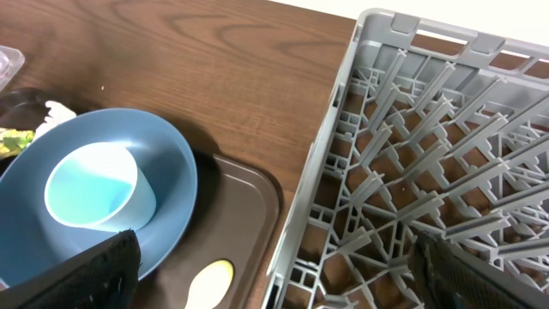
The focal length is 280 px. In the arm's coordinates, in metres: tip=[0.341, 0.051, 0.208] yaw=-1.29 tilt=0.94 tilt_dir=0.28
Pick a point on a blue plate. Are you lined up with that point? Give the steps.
Blue plate: pixel (40, 243)
Going straight down, the gripper lands at: (272, 282)
Offset right in the picture ~ -0.242 m
Offset up in the picture ~ 0.039 m
Picture right, in the arm's axes = (cos(yaw), sin(yaw)) = (cos(-1.29), sin(-1.29)) = (0.277, -0.961)
Picture up, in the arm's axes = (-sin(yaw), cos(yaw)) = (0.961, 0.277)
Move = offset right * picture right + offset up * picture up = -0.242 * (0.277, -0.961) + 0.039 * (0.961, 0.277) = (-0.030, 0.243) m
Target = tip + move = (0.341, 0.051) + (-0.030, 0.243) = (0.311, 0.294) m
Distance to move = sqrt((-0.030)**2 + 0.243**2) = 0.245 m
Lined up (within 0.02 m)? 0.245 >= 0.02, so no
